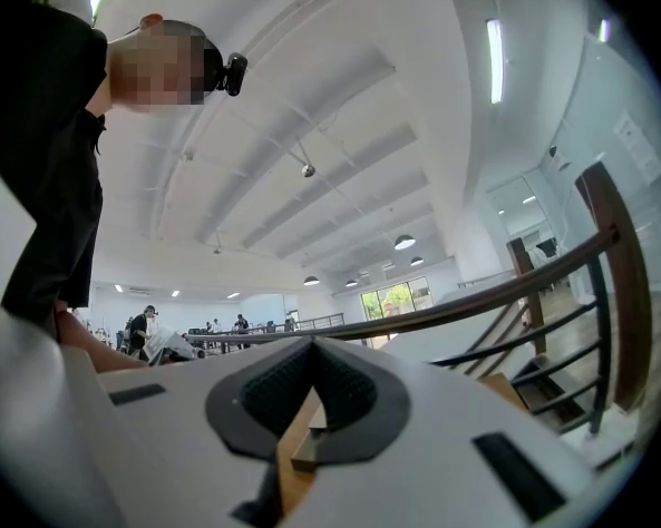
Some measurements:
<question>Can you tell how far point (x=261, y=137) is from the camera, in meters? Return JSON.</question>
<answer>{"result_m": 2.06}</answer>
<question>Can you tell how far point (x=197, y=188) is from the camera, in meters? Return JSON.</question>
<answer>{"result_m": 2.49}</answer>
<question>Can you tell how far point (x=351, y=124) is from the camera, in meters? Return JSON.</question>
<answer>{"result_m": 2.20}</answer>
